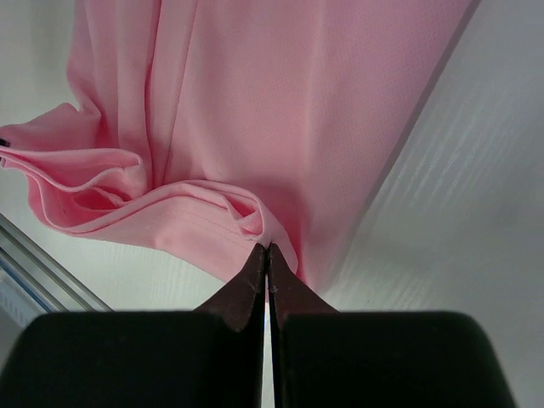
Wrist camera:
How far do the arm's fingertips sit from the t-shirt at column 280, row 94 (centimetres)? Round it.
7 centimetres in a straight line.
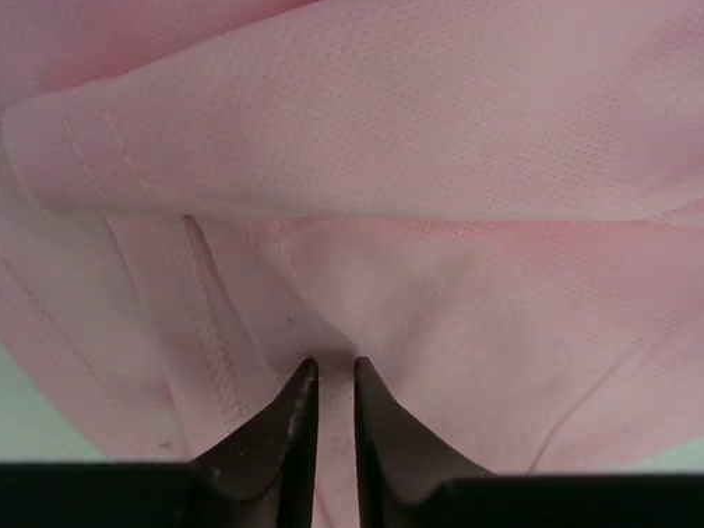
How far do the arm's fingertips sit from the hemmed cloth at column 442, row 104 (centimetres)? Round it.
8 centimetres in a straight line.
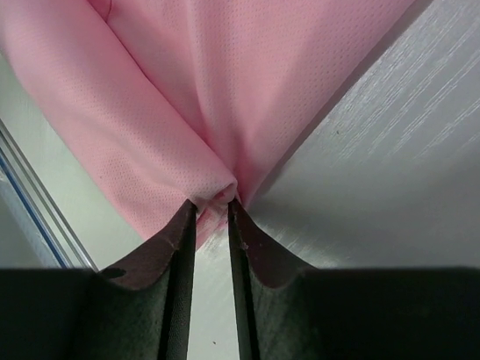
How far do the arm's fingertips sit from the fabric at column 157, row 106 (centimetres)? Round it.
5 centimetres in a straight line.
